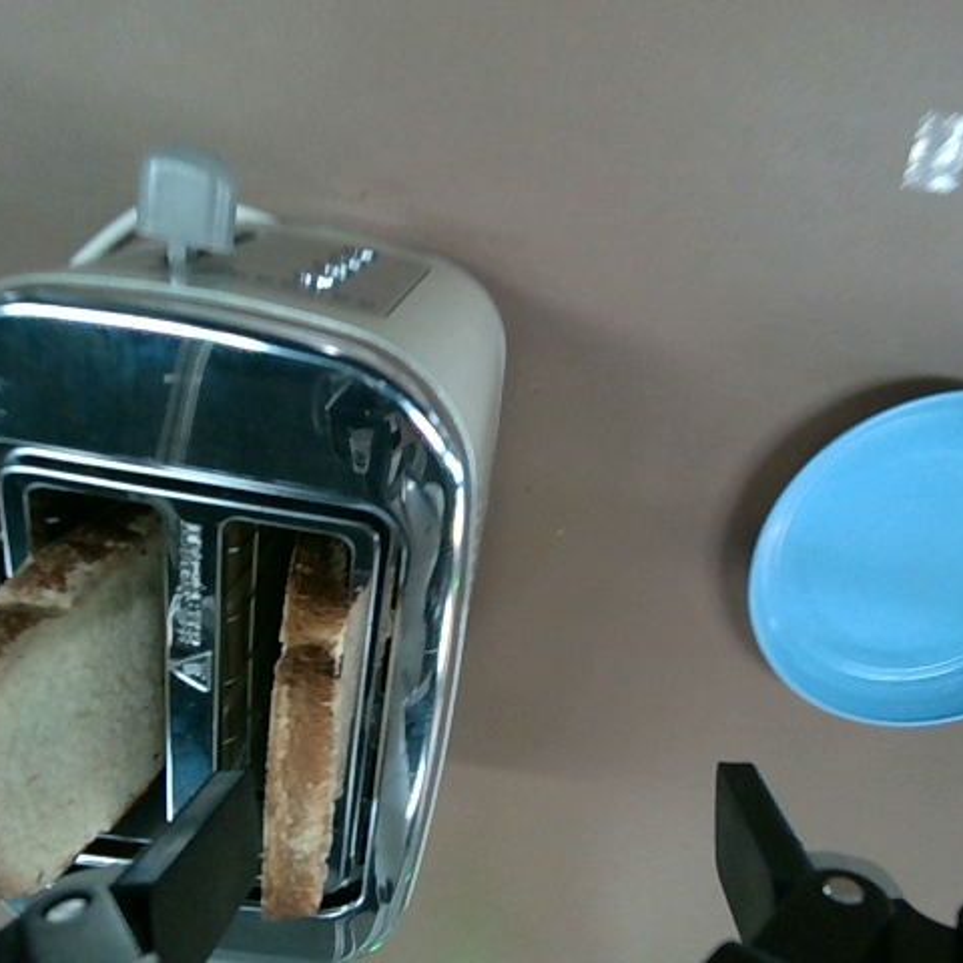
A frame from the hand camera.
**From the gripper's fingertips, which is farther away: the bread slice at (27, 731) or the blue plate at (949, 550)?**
The blue plate

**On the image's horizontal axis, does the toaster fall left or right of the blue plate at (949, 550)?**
Left

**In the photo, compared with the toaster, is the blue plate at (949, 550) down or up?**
Down

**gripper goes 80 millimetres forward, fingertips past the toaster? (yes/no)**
Yes

